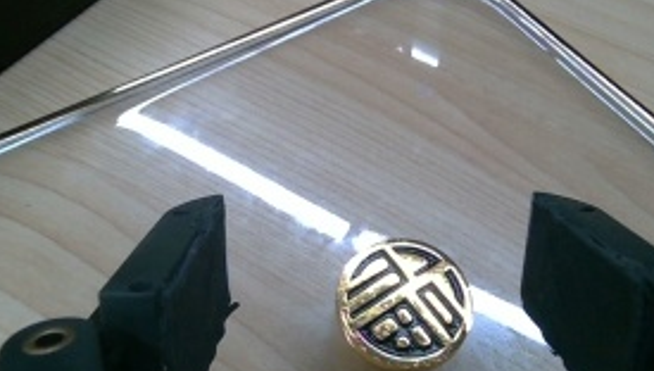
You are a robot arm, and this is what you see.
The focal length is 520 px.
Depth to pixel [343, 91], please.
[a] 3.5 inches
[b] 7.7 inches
[b]
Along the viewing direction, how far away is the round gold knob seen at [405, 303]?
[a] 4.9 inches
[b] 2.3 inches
[a]
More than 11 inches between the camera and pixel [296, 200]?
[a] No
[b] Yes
[a]
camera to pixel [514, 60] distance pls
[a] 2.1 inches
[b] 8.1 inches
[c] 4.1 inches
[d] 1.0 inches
[b]
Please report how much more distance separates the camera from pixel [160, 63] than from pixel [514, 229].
1.3 inches
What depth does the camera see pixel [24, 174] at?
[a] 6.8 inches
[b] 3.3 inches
[a]
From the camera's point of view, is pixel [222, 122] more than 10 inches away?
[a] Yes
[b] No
[b]
